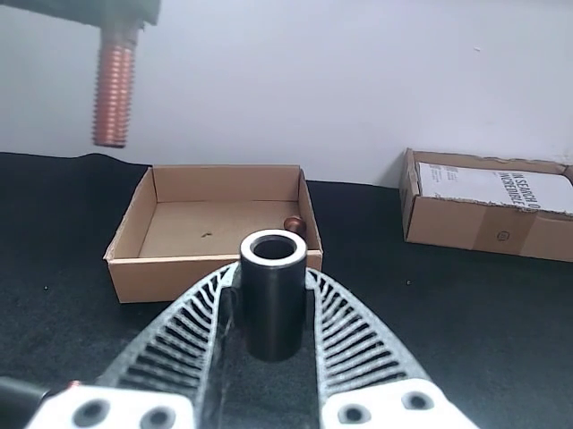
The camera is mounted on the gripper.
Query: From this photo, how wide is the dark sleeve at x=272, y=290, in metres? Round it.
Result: 0.02
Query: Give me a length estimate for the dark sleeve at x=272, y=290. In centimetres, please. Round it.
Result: 4
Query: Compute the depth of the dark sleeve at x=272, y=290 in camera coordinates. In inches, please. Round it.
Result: 5
